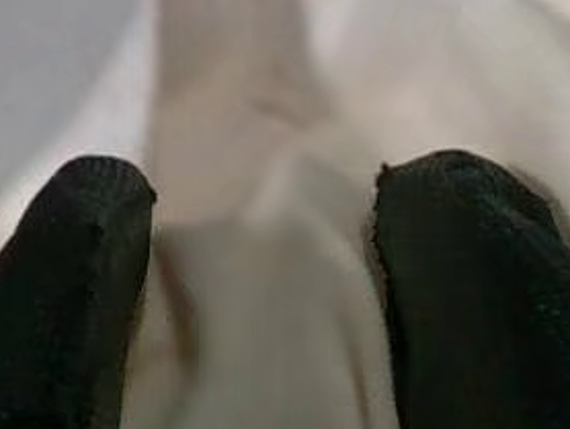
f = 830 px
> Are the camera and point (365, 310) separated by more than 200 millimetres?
no
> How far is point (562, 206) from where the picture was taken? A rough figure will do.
~97 millimetres
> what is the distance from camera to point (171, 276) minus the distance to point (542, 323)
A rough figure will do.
~34 millimetres
